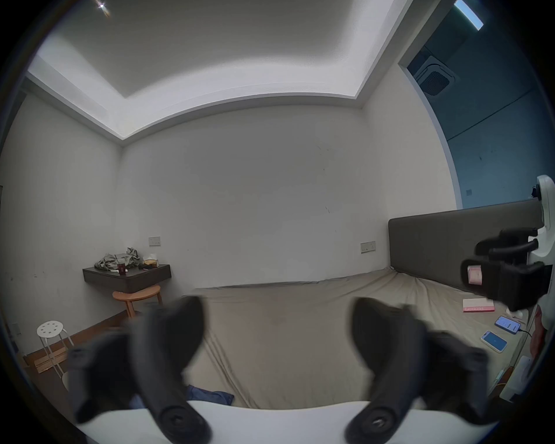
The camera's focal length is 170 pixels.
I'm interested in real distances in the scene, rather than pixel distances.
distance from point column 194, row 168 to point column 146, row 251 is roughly 1.1 m
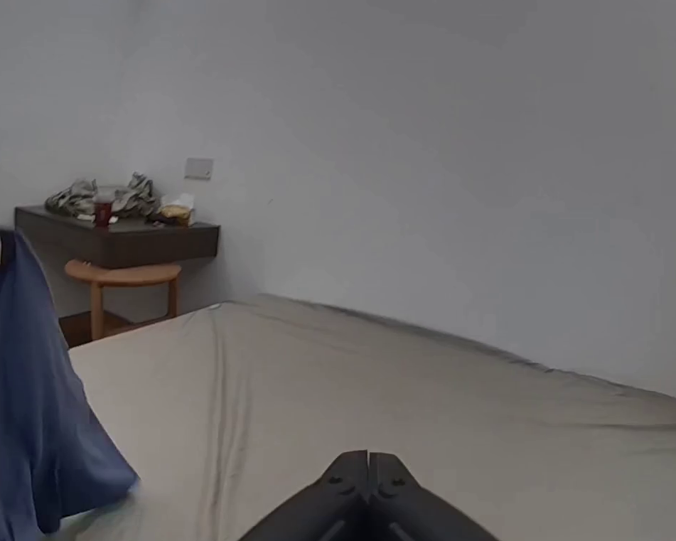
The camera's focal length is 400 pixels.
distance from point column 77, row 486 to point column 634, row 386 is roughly 1.6 m
